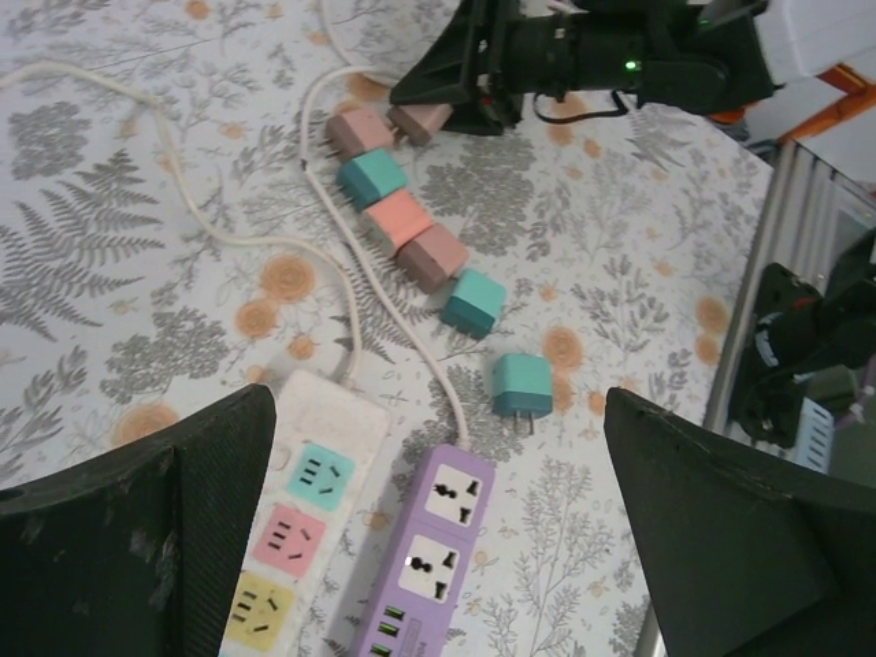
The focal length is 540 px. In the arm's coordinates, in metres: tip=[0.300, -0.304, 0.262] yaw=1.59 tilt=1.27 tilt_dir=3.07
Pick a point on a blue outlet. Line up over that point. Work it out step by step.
Blue outlet: at (320, 475)
Where the gripper would land: (347, 483)
Error right in the image ≈ -0.017 m
Error up in the image ≈ 0.004 m
Image right, in the arm's axes = (cos(yaw), sin(yaw)) = (cos(1.59), sin(1.59)) = (-0.019, 1.000)
Image up, in the arm's axes = (-sin(yaw), cos(yaw)) = (-1.000, -0.019)
Move = error right · image right + error up · image up = -0.017 · (-0.019, 1.000) + 0.004 · (-1.000, -0.019) = (-0.004, -0.017) m
New position = tip + move = (0.300, -0.304) + (-0.004, -0.017) = (0.296, -0.321) m
Distance to move = √((-0.004)² + (-0.017)²) = 0.017 m
Lined up before moving (within 0.02 m)? 0.017 < 0.02, so yes
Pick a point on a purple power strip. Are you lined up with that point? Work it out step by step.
Purple power strip: at (412, 602)
Where the gripper would land: (347, 483)
Error right in the image ≈ 0.046 m
Error up in the image ≈ -0.071 m
Image right, in the arm's axes = (cos(yaw), sin(yaw)) = (cos(1.59), sin(1.59)) = (-0.019, 1.000)
Image up, in the arm's axes = (-sin(yaw), cos(yaw)) = (-1.000, -0.019)
Move = error right · image right + error up · image up = 0.046 · (-0.019, 1.000) + (-0.071) · (-1.000, -0.019) = (0.070, 0.047) m
New position = tip + move = (0.300, -0.304) + (0.070, 0.047) = (0.370, -0.257) m
Distance to move = √(0.070² + 0.047²) = 0.084 m
Lined up (within 0.02 m)? 0.084 ≥ 0.02, so no
